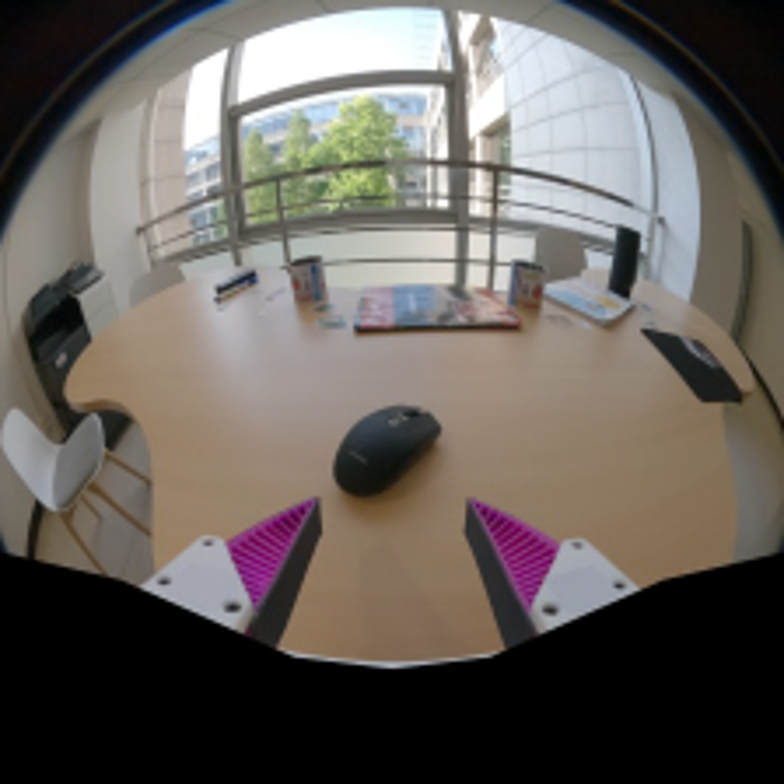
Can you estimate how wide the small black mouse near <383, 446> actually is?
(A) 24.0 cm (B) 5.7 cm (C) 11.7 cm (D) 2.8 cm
(B) 5.7 cm
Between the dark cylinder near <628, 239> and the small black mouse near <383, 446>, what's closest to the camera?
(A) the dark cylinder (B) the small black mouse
(B) the small black mouse
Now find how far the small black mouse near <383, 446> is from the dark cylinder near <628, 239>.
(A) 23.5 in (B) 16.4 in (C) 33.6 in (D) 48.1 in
(C) 33.6 in
